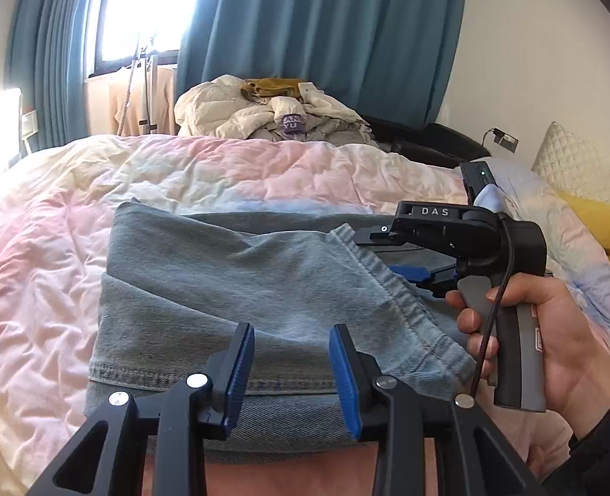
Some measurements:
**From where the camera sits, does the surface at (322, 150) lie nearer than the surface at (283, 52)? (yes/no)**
Yes

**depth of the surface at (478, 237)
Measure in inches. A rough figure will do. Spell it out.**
Six inches

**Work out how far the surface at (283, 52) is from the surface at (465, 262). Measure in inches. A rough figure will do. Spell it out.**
Sixty-one inches

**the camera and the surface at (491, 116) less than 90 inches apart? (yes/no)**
Yes

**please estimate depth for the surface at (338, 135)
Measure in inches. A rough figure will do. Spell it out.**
Forty-five inches

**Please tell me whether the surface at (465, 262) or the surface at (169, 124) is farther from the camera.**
The surface at (169, 124)

